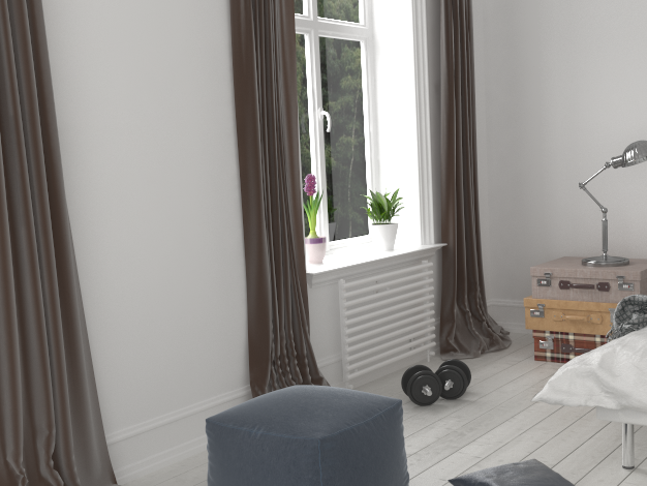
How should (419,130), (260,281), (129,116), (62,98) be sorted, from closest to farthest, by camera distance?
(62,98) < (129,116) < (260,281) < (419,130)

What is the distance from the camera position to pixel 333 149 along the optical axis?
5331 millimetres

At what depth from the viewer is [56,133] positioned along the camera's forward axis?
326 cm

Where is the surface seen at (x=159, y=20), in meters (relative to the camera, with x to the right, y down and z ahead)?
(-0.66, -0.90, 3.79)

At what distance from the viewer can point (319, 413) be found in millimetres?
3076

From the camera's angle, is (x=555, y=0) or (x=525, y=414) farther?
(x=555, y=0)

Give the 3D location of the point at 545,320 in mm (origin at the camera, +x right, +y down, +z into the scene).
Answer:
(1277, 443, 5198)

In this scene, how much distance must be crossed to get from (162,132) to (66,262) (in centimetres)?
78

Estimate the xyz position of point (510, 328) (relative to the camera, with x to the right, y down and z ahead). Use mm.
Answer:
(1259, 575, 6103)

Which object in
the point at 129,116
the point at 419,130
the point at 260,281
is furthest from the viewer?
the point at 419,130

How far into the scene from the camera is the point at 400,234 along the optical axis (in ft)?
18.4

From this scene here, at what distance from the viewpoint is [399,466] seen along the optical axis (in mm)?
3197

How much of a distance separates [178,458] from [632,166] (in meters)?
3.28

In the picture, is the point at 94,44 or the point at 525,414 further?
the point at 525,414

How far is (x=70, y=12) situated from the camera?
3454mm

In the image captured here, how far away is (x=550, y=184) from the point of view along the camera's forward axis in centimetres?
584

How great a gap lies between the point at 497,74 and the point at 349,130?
3.95 ft

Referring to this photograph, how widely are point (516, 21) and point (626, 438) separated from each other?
3.27 m

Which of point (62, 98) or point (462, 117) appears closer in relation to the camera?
point (62, 98)

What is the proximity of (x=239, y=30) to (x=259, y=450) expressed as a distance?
1.94 meters

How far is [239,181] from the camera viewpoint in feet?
13.7

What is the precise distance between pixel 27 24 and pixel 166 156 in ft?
2.84

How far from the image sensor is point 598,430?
393 cm
